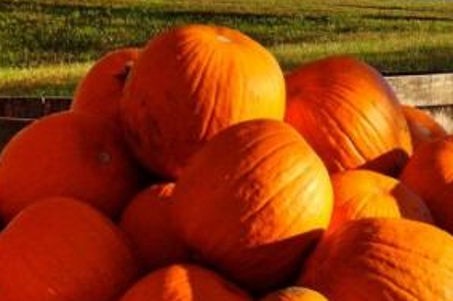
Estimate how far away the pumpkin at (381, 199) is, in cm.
268.1
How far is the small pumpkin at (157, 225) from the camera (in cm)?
272.5
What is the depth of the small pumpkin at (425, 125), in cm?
357.1
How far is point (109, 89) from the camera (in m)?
3.497
